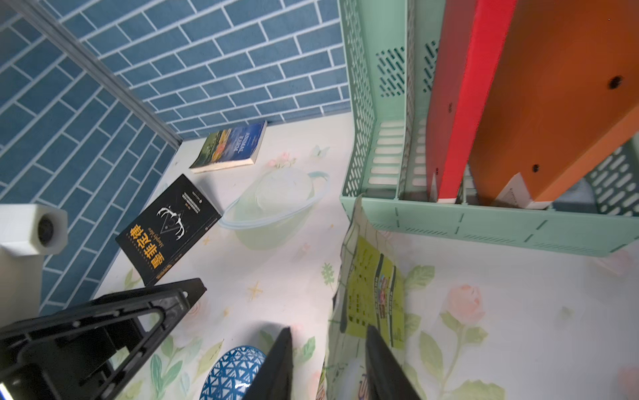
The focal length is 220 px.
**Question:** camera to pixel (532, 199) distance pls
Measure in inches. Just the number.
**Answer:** 9.7

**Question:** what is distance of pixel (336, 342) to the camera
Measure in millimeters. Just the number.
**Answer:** 148

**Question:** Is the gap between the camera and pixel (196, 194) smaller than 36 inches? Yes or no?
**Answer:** yes

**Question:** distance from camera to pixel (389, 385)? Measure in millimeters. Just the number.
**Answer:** 64

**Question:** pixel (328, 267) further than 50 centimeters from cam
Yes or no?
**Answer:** no

